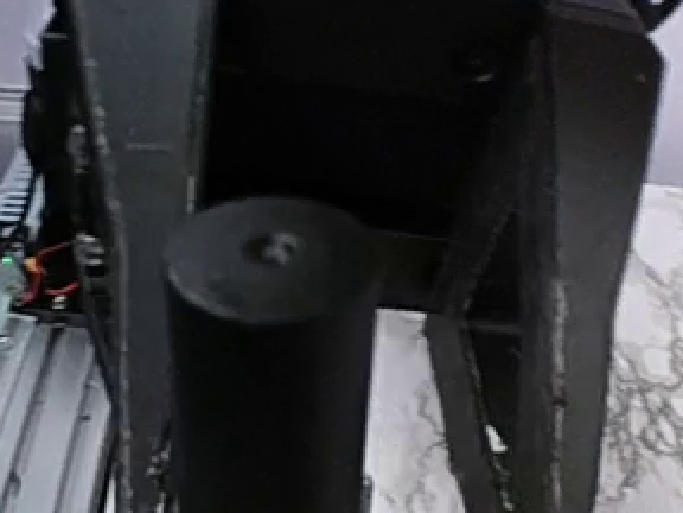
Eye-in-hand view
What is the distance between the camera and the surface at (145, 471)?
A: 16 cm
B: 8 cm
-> B
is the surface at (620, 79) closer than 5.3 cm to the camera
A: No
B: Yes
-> A
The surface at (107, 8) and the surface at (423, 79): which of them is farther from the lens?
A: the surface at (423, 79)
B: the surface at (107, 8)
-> A
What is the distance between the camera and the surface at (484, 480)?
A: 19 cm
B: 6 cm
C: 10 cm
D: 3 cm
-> C
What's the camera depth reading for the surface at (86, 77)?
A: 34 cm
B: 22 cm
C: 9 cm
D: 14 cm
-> C
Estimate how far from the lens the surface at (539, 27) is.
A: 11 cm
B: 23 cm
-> A
